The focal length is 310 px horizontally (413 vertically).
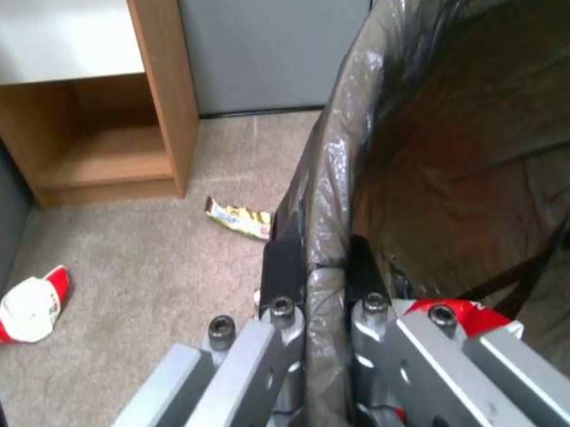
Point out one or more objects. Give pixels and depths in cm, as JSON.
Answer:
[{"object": "small striped wrapper", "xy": [239, 219], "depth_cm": 83.7}]

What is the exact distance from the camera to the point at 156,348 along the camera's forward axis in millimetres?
656

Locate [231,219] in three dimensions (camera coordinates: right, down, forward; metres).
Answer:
(-0.145, 0.011, 0.842)

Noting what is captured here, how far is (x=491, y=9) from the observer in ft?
0.413

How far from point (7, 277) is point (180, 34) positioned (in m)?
0.653

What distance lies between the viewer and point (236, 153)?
1.028 metres

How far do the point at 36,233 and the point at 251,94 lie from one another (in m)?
0.730

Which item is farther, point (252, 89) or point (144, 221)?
point (252, 89)

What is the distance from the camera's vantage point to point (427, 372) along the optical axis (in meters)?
0.075

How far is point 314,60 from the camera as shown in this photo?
107.7 cm

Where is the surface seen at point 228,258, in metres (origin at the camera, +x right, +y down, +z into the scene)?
(-0.140, 0.084, 0.777)

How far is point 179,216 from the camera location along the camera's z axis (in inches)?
34.85

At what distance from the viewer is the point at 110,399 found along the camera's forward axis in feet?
1.960

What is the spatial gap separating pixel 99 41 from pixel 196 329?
52.1 centimetres

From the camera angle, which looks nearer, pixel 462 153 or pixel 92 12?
pixel 462 153

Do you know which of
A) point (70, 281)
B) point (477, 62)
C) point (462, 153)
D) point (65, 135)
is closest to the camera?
point (477, 62)

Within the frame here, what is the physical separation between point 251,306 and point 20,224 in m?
0.635

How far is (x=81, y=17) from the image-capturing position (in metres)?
0.658
